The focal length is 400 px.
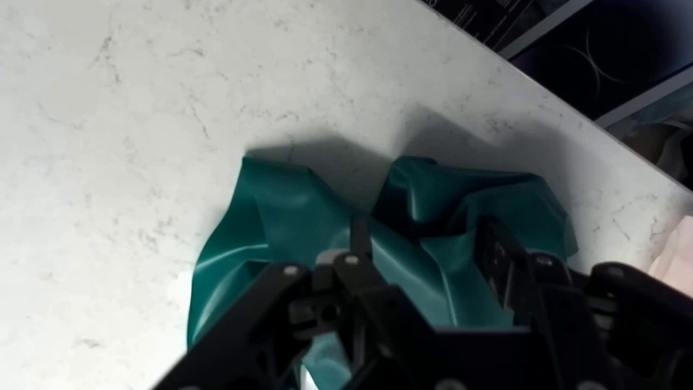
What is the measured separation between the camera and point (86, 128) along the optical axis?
0.695 ft

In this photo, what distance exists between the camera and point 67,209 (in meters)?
0.225

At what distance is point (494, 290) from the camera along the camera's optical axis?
0.485ft

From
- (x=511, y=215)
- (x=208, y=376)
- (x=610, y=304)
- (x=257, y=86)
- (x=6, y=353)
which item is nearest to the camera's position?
(x=208, y=376)

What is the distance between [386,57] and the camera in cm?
18.7

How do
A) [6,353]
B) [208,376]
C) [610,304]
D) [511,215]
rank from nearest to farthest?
[208,376], [610,304], [511,215], [6,353]

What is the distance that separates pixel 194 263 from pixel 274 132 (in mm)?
90

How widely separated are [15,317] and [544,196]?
31.3cm

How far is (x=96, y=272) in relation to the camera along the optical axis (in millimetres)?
234

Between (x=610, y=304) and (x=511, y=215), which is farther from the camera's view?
(x=511, y=215)

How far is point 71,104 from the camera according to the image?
209 mm

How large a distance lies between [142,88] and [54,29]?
0.052 meters

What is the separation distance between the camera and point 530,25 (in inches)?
11.84

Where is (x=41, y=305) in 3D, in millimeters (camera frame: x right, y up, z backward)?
(-188, -67, -244)

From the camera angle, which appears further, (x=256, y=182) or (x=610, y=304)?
(x=256, y=182)

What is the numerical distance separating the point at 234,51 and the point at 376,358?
0.163 meters

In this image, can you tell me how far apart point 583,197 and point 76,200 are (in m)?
0.269

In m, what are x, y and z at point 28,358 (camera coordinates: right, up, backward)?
(-0.206, -0.105, -0.256)

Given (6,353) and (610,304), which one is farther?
(6,353)

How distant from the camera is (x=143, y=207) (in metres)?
0.220

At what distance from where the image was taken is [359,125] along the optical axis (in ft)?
0.643

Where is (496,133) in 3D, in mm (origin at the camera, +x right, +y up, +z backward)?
(70, 30, -190)
